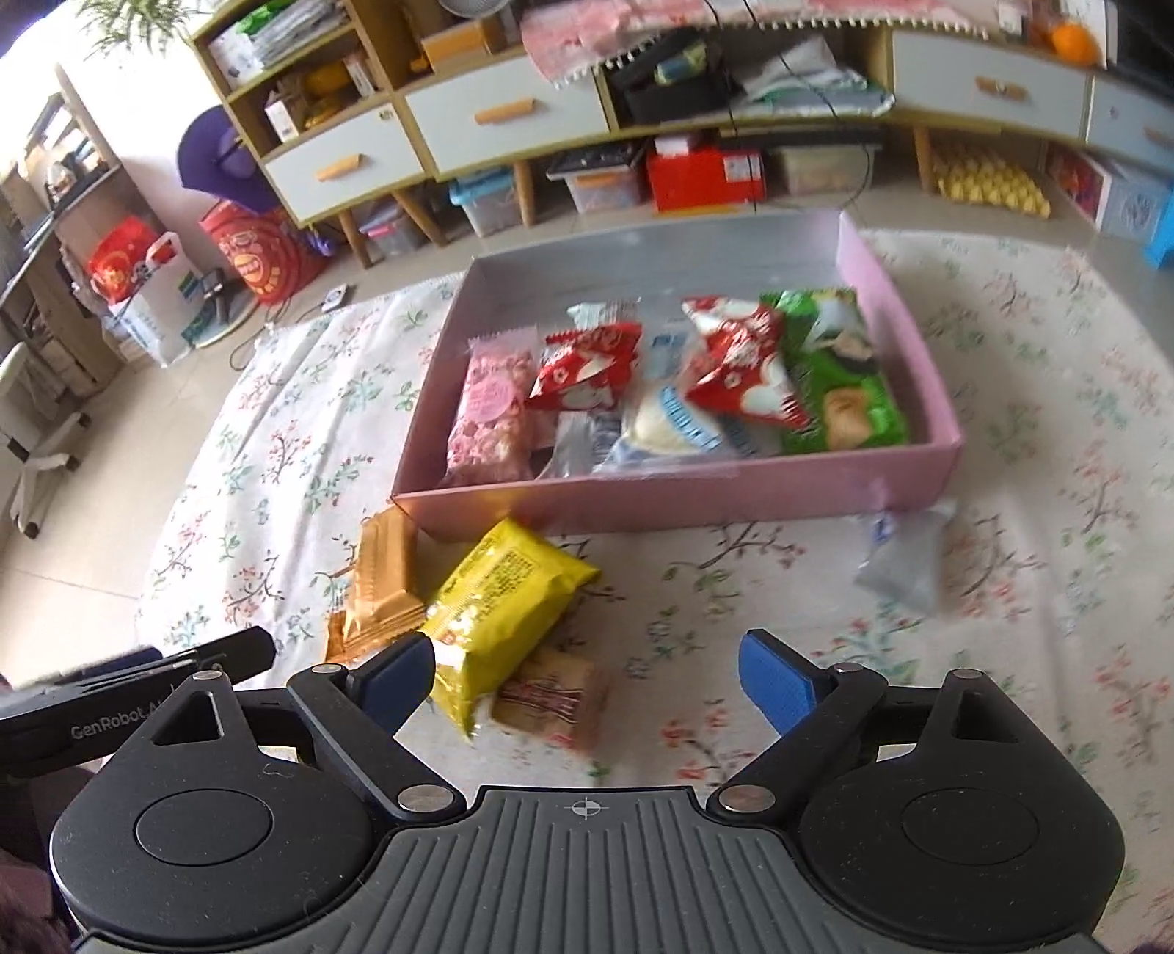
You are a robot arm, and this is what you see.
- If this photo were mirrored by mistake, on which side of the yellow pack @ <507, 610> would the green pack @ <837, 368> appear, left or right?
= left
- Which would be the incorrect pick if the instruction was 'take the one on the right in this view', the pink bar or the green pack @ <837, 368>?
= the pink bar
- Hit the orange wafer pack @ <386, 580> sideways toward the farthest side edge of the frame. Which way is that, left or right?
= right
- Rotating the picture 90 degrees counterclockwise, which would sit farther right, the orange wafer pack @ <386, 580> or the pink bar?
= the orange wafer pack
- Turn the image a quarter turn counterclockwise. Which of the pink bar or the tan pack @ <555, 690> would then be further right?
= the tan pack
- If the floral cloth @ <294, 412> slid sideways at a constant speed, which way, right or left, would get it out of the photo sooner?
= left
